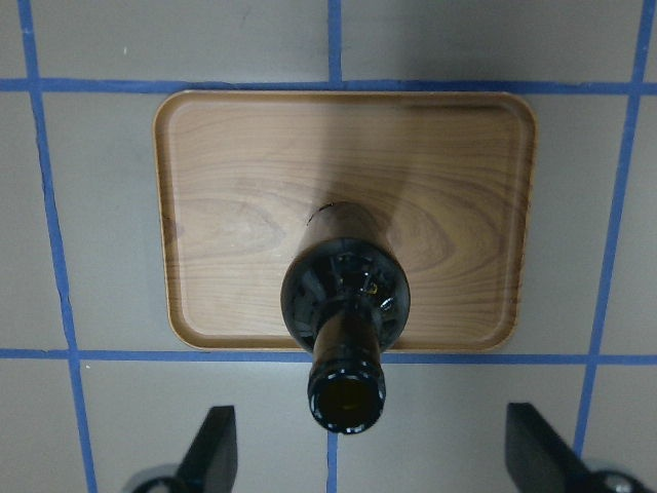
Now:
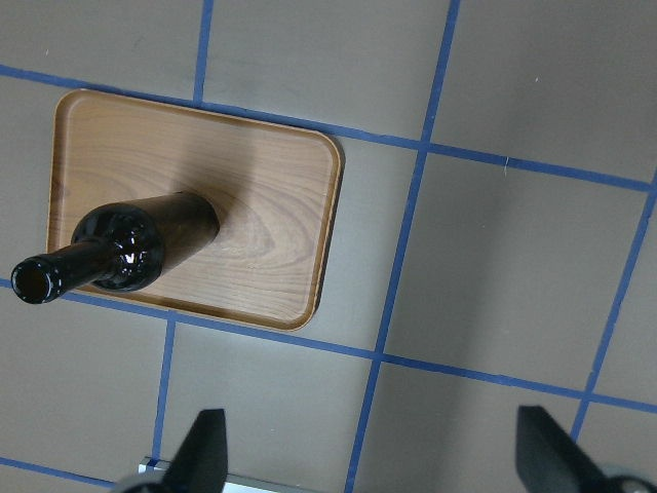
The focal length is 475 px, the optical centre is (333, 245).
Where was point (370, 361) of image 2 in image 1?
[583, 366]
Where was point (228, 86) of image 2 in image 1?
[374, 55]
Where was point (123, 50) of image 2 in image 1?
[229, 31]
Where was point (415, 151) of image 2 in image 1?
[625, 97]
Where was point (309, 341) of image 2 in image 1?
[505, 356]
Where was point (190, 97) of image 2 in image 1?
[325, 77]
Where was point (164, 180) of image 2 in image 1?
[305, 191]
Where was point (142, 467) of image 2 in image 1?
out of view
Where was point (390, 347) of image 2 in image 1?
[608, 346]
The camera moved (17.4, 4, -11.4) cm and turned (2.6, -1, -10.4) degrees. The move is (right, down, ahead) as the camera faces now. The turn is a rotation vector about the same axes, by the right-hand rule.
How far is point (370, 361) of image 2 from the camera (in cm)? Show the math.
Match in image 1: (583, 366)
Lens distortion: small
Without the rotation = (583, 366) rotated by (-2.6, 1, 10.4) degrees = (569, 436)
Disparity in x = 569 − 370 = 199 px
Pixels from centre = 569 − 333 = 236 px
Depth = (focal length × move right − pixels from centre × move ahead) / disparity = (475 × 17.4 − 236 × (-11.4)) / 199 = (8265 − (-2690.4)) / 199 = 10955.4 / 199 = 55.1 cm
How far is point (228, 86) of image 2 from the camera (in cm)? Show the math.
Match in image 1: (374, 55)
Lens distortion: small
Without the rotation = (374, 55) rotated by (-2.6, 1, 10.4) degrees = (413, 90)
Disparity in x = 413 − 228 = 185 px
Pixels from centre = 413 − 333 = 80 px
Depth = (focal length × move right − pixels from centre × move ahead) / disparity = (475 × 17.4 − 80 × (-11.4)) / 185 = (8265 − (-912)) / 185 = 9177 / 185 = 49.6 cm
